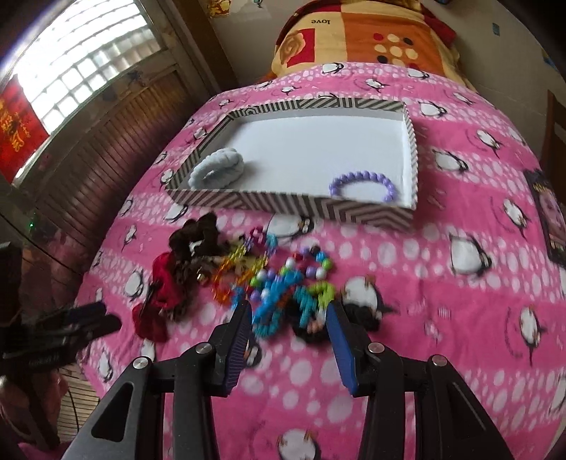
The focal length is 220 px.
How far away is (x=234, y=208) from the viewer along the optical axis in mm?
263

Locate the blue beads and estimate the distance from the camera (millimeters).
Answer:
(276, 300), 170 millimeters

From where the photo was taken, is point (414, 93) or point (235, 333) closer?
point (235, 333)

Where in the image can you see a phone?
(546, 212)

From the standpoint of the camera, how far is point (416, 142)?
241 mm

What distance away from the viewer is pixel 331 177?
0.245m

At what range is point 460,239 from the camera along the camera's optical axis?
0.164 metres

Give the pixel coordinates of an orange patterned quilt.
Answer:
(361, 35)

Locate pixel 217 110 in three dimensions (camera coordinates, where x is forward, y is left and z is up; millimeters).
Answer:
(457, 172, 359)

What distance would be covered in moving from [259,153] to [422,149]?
243 mm

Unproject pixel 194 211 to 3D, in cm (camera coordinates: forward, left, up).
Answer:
(28.9, 12.9, 5.6)

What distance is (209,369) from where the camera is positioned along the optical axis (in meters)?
0.069

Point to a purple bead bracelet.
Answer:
(362, 184)

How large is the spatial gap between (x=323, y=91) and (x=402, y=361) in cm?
45.5

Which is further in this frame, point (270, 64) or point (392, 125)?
point (270, 64)

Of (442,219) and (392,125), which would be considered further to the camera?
(392,125)

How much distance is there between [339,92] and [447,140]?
0.733ft

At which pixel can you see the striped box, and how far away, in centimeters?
(283, 205), 22.1 centimeters

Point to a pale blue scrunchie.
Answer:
(217, 170)

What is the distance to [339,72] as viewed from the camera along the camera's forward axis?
34.6cm

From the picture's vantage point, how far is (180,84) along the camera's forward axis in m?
0.535

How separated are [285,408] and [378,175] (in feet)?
0.803

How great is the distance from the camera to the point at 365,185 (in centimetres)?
22.4
